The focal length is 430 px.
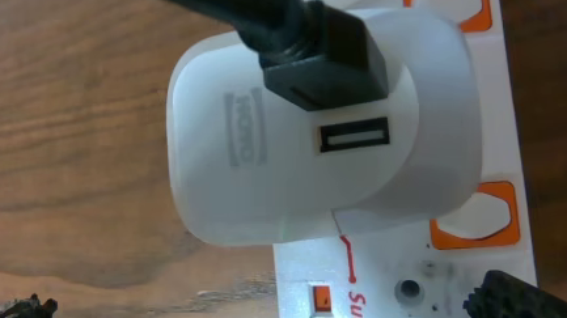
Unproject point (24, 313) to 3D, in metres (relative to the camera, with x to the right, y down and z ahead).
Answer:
(-0.054, 0.032, 0.082)

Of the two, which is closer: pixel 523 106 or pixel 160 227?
pixel 523 106

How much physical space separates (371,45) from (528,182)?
87mm

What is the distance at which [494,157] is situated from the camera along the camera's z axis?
109mm

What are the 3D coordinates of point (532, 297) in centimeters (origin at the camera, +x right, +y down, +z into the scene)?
(4.7, 2.6, 8.3)

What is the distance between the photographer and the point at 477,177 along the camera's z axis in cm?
8.3

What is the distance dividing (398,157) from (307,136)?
0.69 inches

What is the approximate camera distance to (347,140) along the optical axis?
0.082 metres

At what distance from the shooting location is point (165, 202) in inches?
6.32

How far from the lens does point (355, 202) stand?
0.081 meters

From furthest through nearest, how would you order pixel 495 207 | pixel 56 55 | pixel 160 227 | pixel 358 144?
1. pixel 56 55
2. pixel 160 227
3. pixel 495 207
4. pixel 358 144

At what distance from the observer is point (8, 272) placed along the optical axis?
7.22 inches

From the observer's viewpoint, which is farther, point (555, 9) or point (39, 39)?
point (39, 39)

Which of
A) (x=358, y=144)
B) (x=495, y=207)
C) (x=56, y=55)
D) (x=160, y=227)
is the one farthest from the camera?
(x=56, y=55)

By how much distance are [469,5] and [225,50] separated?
2.56 inches

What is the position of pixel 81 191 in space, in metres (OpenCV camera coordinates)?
(-0.085, 0.014, 0.173)

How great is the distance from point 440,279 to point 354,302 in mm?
22

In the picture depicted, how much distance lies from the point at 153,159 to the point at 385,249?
0.096 metres

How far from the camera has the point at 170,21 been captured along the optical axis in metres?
0.164

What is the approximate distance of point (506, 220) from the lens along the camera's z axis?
10.8 centimetres

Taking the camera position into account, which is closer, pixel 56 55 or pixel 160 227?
pixel 160 227

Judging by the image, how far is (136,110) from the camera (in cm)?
16.7

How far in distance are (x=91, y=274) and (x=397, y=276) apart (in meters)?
0.125
